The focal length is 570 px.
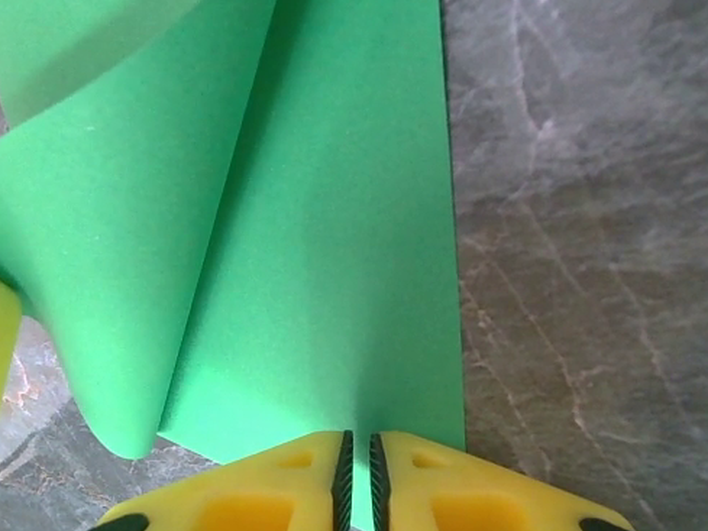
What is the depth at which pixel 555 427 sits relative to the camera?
0.238 feet

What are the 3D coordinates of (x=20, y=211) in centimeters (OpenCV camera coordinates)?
(-4.8, -0.8, 8.1)

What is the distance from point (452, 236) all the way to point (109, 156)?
4.5 centimetres

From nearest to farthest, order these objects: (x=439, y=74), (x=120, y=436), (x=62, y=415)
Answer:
(x=439, y=74), (x=120, y=436), (x=62, y=415)

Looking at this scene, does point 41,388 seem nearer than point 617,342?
No

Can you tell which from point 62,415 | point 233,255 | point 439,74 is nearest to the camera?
point 439,74

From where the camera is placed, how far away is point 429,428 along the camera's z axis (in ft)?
0.278

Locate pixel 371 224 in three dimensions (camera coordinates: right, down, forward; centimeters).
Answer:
(0.2, -0.5, 7.4)

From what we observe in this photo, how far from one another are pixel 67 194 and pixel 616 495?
0.270 feet

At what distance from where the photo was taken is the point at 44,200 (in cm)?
7.8

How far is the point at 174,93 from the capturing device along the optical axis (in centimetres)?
6.7

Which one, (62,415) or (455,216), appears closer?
(455,216)

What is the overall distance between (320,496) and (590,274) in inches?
1.59

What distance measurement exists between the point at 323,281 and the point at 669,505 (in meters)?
0.052

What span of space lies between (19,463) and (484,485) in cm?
21.0

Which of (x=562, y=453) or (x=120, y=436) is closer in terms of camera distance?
(x=562, y=453)

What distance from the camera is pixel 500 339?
0.072 m

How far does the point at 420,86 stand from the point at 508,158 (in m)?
0.013

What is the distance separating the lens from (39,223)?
0.082m

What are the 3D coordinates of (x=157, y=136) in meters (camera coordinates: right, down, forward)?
(-0.025, -0.016, 0.071)

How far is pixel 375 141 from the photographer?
0.068m

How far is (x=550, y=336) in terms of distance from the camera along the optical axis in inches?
2.65

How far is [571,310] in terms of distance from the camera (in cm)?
6.4
